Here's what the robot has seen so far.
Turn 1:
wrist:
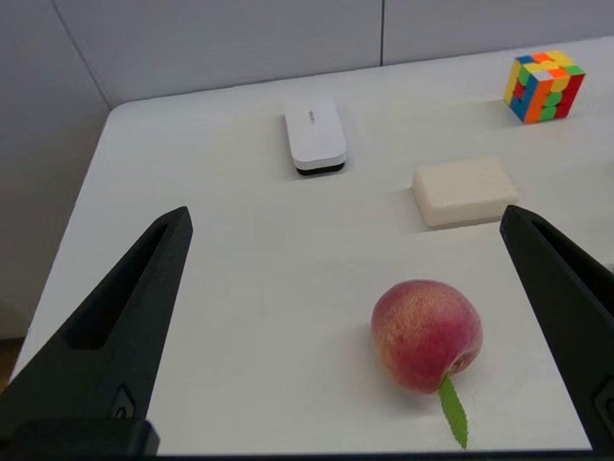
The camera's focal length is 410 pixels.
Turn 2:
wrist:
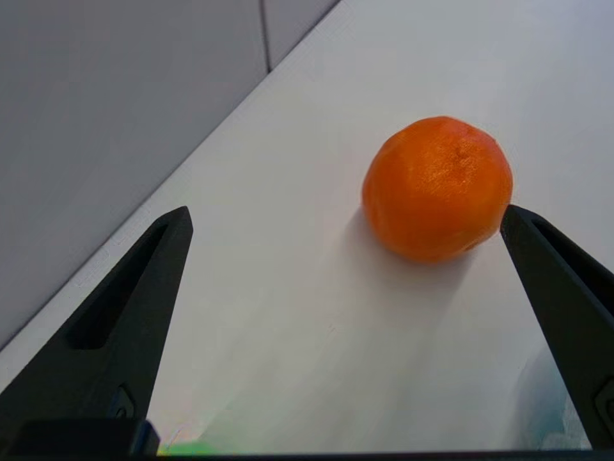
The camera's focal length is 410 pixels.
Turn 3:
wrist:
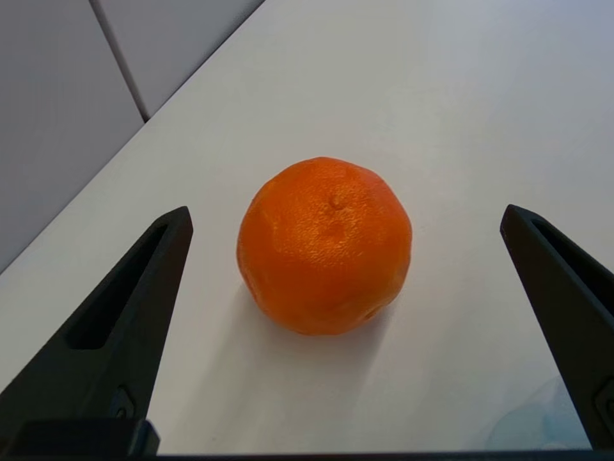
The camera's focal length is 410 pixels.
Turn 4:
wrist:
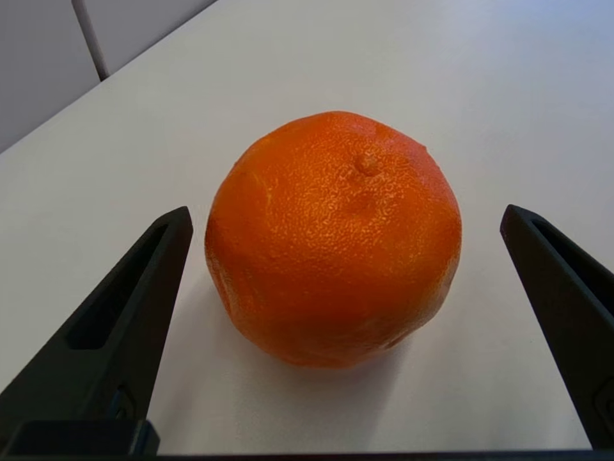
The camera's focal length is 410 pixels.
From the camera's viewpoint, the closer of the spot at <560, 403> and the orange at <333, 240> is the orange at <333, 240>.
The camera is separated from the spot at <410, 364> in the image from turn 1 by 25.6 cm.
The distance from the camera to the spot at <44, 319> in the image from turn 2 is 23.9 cm.
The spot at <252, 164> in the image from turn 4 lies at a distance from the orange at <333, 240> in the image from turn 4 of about 3.1 cm.
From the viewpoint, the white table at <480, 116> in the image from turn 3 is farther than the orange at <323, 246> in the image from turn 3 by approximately 12.8 cm.
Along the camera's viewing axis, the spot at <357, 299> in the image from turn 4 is 9.4 cm out.
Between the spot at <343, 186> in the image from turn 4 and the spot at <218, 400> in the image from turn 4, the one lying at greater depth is the spot at <218, 400> in the image from turn 4.
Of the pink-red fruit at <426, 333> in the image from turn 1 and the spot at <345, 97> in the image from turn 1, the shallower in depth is the pink-red fruit at <426, 333> in the image from turn 1.
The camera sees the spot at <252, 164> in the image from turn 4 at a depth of 10.7 cm.
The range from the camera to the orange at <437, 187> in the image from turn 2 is 18.9 cm.
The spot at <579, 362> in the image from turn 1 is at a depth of 8.4 cm.
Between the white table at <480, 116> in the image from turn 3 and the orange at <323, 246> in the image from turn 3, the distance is 19.0 cm.
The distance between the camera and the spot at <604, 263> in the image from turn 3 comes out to 22.1 cm.
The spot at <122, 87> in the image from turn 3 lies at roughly 25.0 cm from the camera.
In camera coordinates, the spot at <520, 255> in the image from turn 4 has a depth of 10.9 cm.
